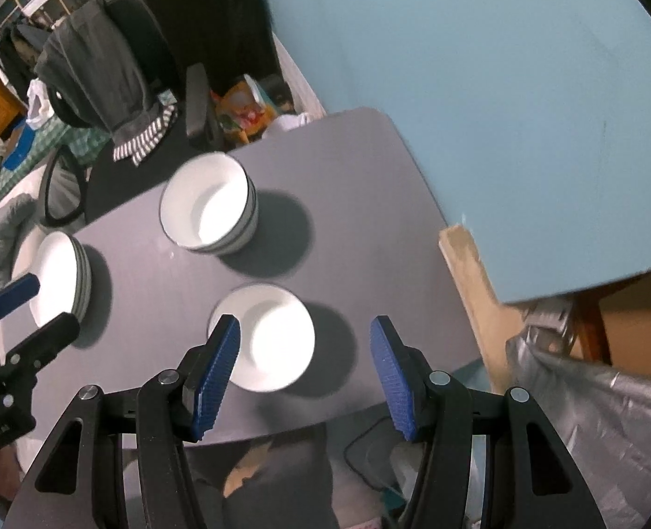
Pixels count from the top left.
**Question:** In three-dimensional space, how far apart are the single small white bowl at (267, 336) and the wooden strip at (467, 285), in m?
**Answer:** 0.231

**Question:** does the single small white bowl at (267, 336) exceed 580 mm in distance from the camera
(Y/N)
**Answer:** N

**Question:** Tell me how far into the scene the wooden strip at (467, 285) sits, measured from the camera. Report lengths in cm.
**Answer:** 29.0

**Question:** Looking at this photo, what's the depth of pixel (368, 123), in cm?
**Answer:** 37.8

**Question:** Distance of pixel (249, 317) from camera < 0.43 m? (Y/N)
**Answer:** Y

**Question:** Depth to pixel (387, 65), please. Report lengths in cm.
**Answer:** 29.6

